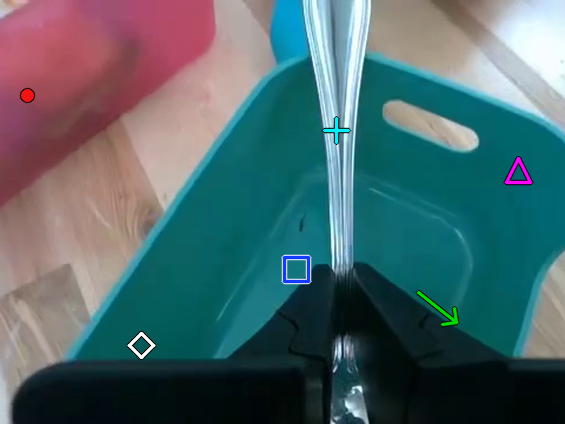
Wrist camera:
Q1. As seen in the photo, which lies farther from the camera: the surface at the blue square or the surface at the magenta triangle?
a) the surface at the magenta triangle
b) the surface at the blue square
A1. b

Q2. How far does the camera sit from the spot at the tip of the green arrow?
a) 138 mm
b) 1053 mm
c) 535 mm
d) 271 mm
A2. a

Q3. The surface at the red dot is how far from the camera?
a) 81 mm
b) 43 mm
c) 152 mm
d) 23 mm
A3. c

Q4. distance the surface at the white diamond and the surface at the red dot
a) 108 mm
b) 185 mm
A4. a

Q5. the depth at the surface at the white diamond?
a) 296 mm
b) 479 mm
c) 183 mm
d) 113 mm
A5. d

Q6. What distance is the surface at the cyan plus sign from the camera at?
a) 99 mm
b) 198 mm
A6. a

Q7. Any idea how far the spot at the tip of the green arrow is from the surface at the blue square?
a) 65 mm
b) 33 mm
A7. a

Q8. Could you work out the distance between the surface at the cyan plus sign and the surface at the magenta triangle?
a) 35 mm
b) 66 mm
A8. b

